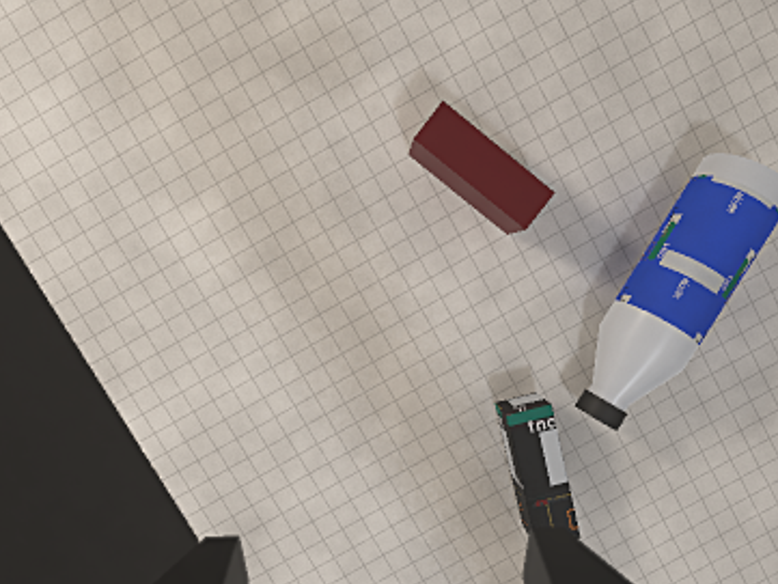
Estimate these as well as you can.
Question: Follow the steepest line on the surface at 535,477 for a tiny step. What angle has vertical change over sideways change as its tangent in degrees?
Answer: 1

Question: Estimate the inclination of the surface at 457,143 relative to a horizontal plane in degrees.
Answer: 0

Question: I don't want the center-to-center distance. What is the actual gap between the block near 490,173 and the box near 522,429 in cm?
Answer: 10.8

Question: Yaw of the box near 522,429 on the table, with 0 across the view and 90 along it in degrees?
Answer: 76

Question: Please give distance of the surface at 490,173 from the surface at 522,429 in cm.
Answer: 15.7

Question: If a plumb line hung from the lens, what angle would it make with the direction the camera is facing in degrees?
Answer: 3

